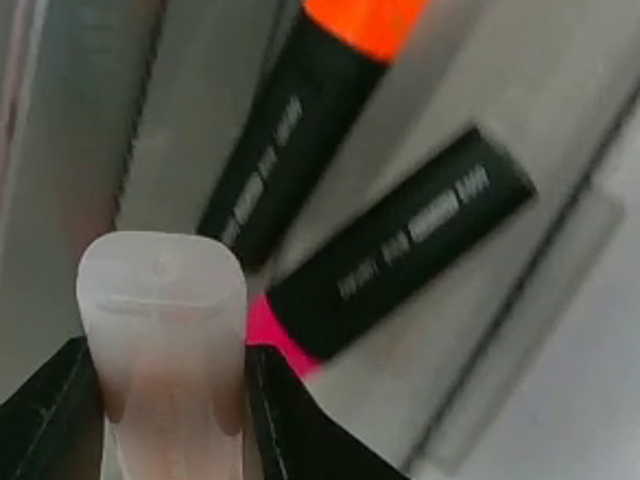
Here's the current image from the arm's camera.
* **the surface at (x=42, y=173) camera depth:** 17.0 cm.
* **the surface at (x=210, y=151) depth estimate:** 24.1 cm.
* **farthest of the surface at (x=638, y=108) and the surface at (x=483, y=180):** The surface at (x=638, y=108).
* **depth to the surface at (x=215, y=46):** 22.3 cm.
